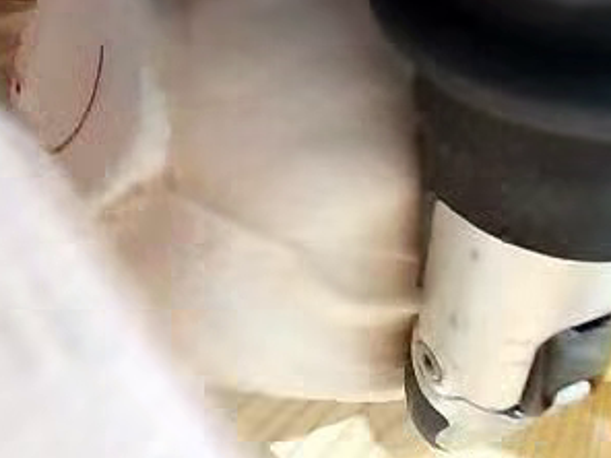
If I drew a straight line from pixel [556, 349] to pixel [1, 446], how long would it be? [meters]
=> 0.058
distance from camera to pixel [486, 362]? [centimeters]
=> 7.8
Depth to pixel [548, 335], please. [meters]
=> 0.074
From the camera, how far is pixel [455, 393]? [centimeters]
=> 8.3
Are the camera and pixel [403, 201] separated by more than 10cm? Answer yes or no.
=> No.
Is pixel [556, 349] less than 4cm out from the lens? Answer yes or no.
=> No.
